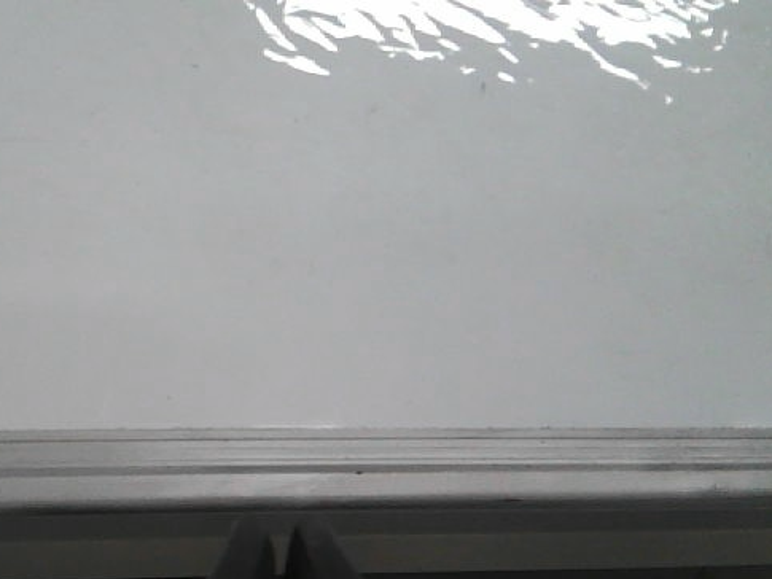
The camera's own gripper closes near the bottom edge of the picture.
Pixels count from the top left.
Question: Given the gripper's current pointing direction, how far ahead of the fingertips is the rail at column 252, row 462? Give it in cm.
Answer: 7.7 cm

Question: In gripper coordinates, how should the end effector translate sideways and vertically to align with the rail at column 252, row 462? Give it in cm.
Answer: left by 0.6 cm, down by 2.4 cm

